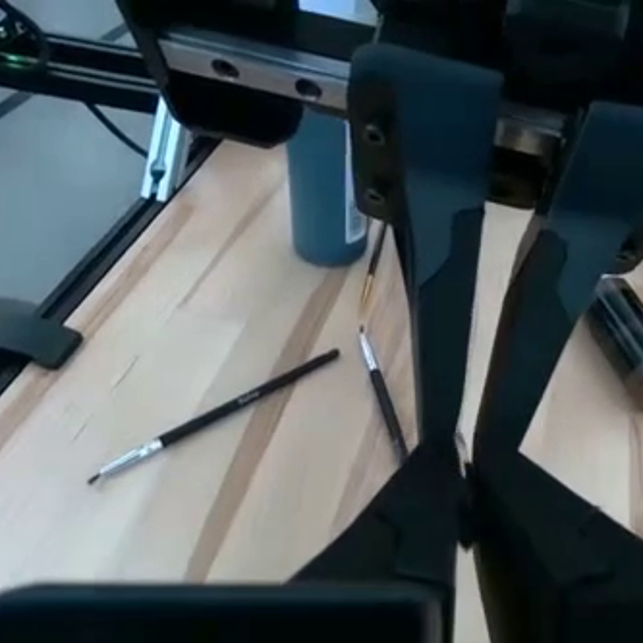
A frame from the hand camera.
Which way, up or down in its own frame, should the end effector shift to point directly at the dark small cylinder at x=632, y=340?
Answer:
down
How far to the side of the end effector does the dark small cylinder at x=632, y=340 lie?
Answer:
4.4 inches to the right
